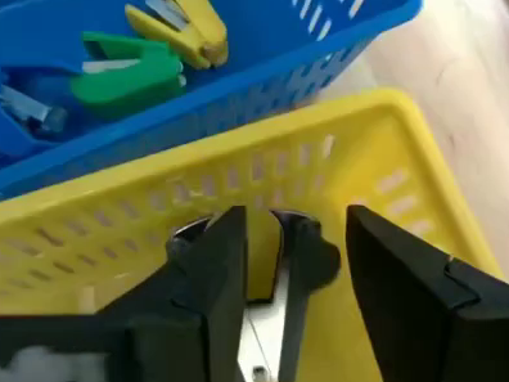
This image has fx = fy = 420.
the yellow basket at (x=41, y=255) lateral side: left
